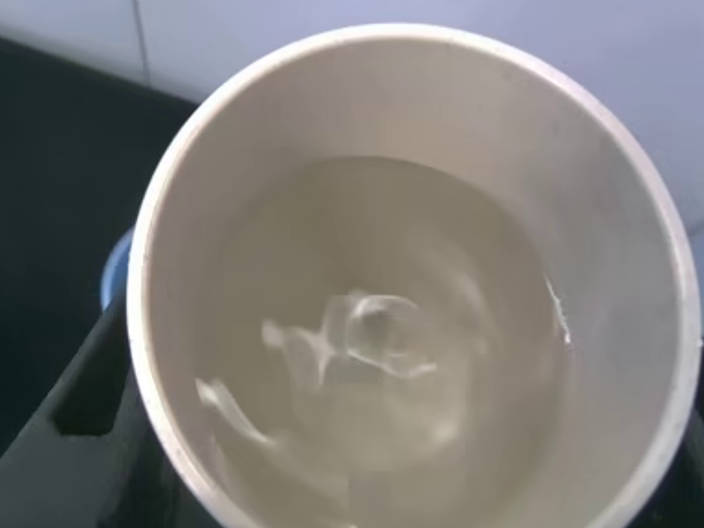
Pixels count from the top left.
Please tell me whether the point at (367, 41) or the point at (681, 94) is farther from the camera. the point at (681, 94)
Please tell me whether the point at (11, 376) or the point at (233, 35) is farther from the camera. the point at (233, 35)
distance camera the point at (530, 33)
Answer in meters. 0.347 m
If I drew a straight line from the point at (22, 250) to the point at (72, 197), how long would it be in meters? 0.043 m
